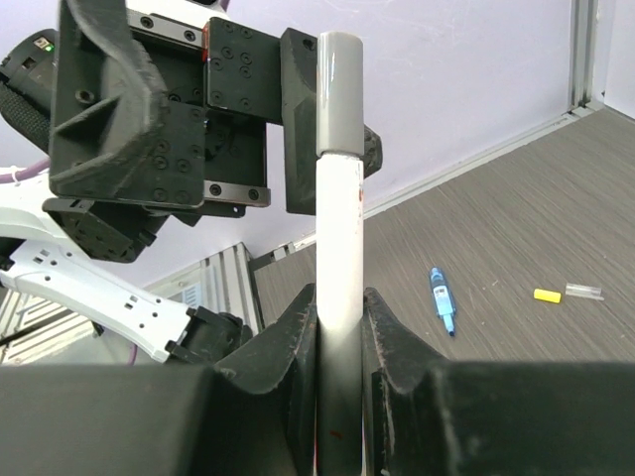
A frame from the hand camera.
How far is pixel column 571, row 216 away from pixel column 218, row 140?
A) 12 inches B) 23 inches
B) 23 inches
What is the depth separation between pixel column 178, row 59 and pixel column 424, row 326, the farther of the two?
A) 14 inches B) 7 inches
A) 14 inches
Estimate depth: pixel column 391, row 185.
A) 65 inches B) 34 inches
B) 34 inches
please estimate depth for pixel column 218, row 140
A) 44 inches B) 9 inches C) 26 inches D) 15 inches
B) 9 inches
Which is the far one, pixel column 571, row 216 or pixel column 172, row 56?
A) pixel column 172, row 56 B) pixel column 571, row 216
B) pixel column 571, row 216
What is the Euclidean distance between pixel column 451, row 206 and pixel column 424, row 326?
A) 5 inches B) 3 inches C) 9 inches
C) 9 inches
